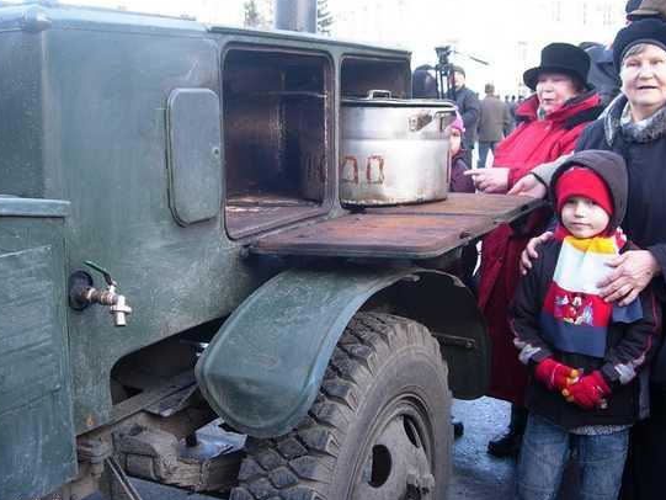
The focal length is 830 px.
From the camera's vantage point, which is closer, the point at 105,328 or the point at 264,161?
the point at 105,328

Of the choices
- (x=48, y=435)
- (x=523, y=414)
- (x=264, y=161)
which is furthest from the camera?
(x=523, y=414)

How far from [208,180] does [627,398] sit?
5.02ft

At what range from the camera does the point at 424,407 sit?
2.66 m

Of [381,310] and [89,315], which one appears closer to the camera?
[89,315]

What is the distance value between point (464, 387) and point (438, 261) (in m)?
0.66

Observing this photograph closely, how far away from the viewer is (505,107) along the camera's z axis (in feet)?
52.6

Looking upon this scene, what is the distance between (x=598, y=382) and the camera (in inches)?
102

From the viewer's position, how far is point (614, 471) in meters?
2.75

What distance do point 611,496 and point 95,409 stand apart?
177 cm

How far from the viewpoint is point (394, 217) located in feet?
9.24

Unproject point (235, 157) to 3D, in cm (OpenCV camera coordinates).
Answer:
(-39, -37, 333)

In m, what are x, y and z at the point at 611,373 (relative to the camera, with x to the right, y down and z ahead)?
(0.87, 0.39, 2.58)

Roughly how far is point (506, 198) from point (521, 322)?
761 millimetres

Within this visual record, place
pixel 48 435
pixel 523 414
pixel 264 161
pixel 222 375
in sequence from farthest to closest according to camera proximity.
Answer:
pixel 523 414, pixel 264 161, pixel 222 375, pixel 48 435

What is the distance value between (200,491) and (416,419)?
76 cm

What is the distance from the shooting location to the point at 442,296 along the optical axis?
308 cm

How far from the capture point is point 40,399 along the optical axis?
5.37 feet

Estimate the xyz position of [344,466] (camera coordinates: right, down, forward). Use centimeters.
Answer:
(3, 56, 213)

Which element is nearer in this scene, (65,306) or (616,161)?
(65,306)

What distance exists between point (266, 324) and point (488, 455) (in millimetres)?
2361

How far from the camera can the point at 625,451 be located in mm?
2764

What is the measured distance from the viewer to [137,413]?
2.21m
